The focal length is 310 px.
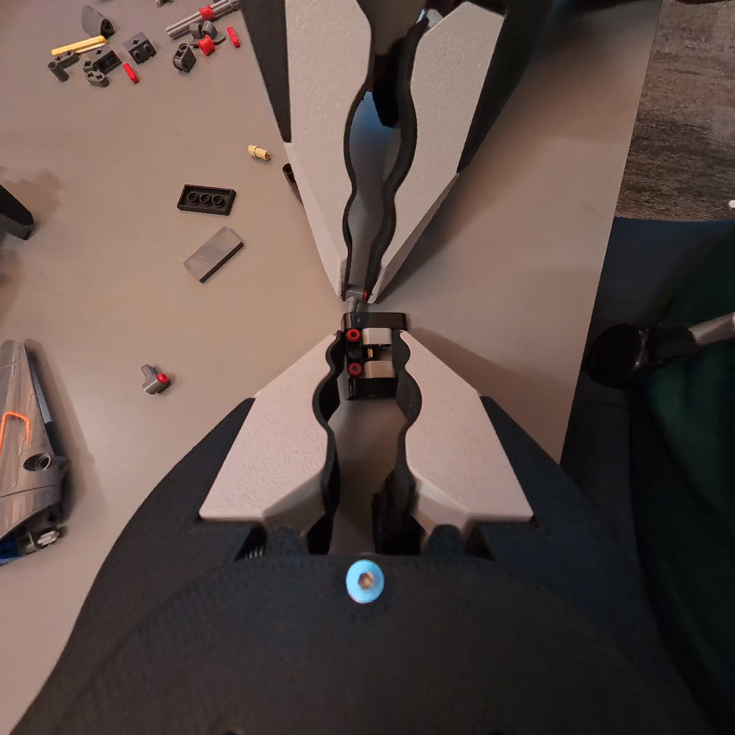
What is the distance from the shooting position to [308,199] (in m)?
0.118

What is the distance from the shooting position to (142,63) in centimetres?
21.5

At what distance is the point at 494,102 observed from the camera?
0.340 feet

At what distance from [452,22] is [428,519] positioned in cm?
13.9

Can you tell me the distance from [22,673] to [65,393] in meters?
0.125

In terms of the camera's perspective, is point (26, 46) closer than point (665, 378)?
No

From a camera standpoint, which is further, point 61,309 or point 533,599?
point 61,309

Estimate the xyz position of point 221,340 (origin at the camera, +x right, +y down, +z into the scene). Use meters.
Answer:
(-0.077, -0.014, 0.163)

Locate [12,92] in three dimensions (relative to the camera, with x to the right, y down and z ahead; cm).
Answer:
(-25.5, -19.8, 22.1)

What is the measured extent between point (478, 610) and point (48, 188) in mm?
308

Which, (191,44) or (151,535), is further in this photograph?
(191,44)

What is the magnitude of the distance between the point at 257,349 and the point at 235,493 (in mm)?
104

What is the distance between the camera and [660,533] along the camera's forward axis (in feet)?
0.483

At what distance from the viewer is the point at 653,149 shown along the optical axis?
0.962 metres

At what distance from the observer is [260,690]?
3.9cm

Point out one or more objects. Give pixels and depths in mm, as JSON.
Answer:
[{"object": "tiny tan pin", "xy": [259, 152], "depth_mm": 182}, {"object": "grey flat tile", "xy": [213, 254], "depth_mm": 172}, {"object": "tabletop", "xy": [497, 258], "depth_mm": 158}, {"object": "red pin", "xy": [165, 379], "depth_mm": 156}, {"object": "small black sub-assembly", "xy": [371, 360], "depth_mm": 143}]

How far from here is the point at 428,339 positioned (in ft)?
0.500

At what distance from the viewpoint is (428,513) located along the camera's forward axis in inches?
2.70
